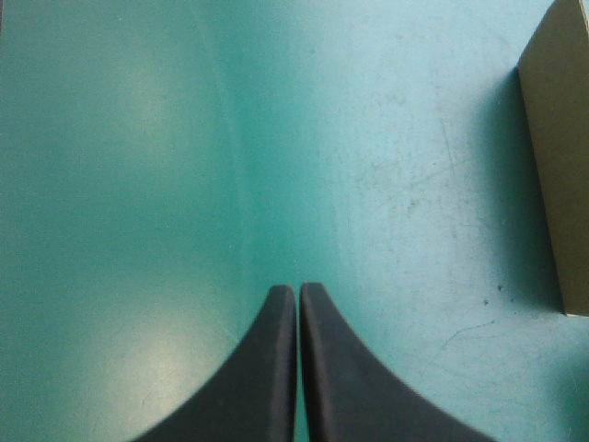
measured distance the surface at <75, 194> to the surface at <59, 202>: 13 mm
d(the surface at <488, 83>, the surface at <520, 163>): 63 mm
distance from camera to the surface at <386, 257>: 311 mm
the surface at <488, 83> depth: 330 mm
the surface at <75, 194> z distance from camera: 349 mm
